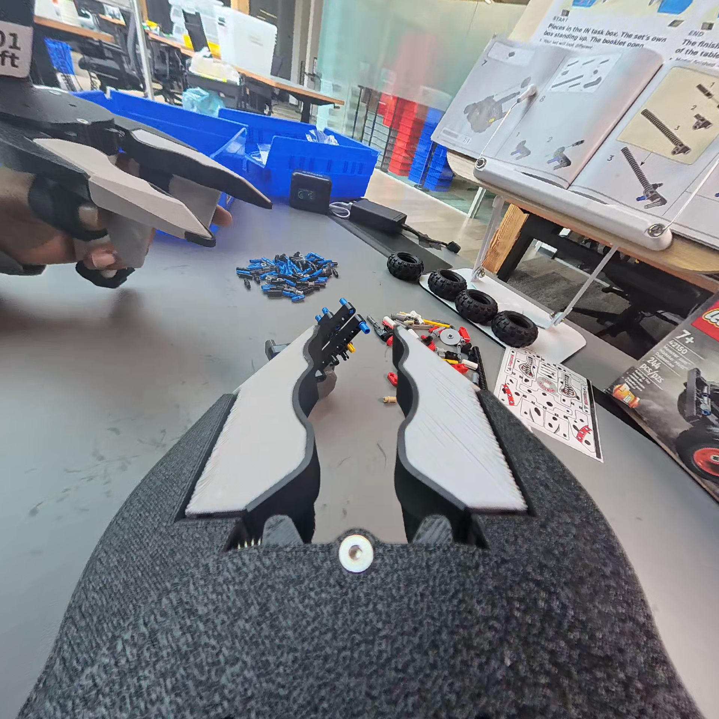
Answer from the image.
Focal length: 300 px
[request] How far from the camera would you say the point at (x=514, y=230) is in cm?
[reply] 230.6 cm
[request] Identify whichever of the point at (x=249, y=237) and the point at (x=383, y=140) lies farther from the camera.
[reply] The point at (x=383, y=140)
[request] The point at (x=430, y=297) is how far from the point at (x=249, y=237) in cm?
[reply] 27.8 cm
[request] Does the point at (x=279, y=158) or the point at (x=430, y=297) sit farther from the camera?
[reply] The point at (x=279, y=158)
